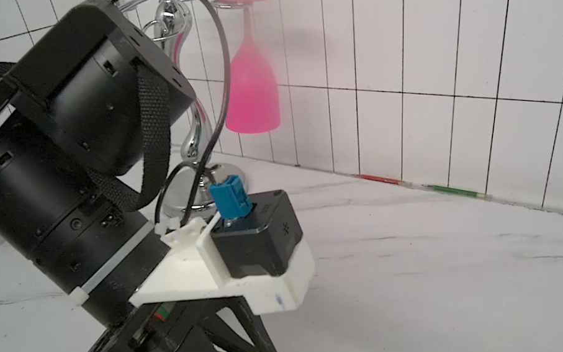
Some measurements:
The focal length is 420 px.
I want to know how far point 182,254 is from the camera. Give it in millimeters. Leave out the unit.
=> 231
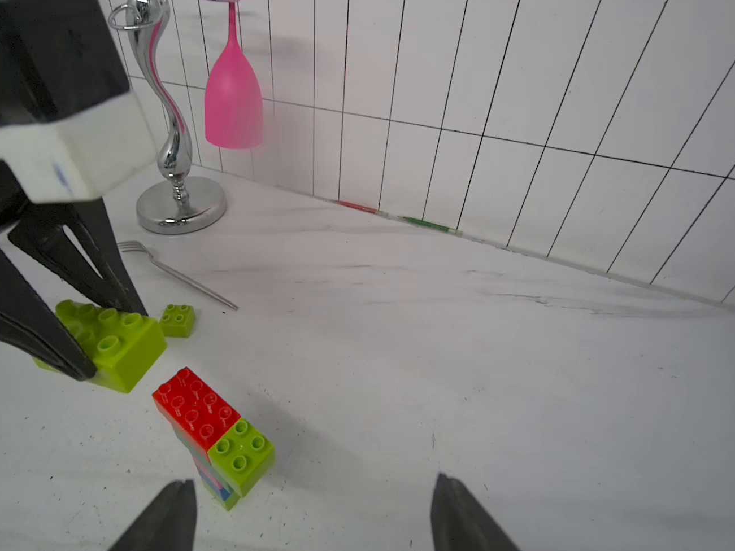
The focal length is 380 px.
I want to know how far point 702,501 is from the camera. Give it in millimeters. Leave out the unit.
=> 351
